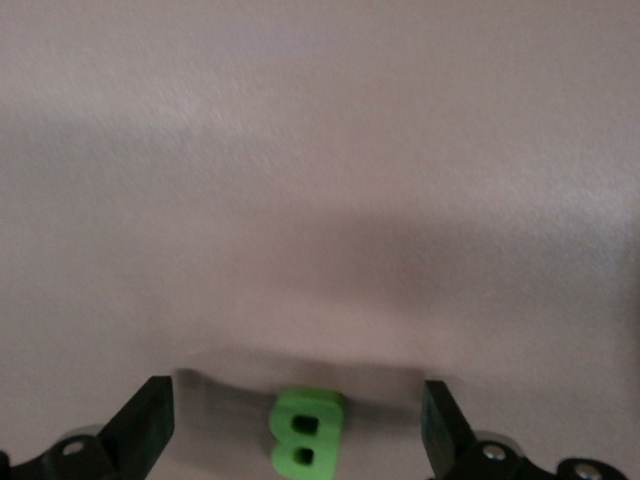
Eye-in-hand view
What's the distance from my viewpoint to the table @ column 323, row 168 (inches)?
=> Depth: 5.6 in.
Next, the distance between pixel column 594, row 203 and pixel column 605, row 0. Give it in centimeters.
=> They're about 6.3 cm apart.
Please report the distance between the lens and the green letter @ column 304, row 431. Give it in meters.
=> Depth: 0.148 m.
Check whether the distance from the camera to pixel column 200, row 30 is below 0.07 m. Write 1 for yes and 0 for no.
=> 0
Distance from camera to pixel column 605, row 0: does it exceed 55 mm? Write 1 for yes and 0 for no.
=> 1
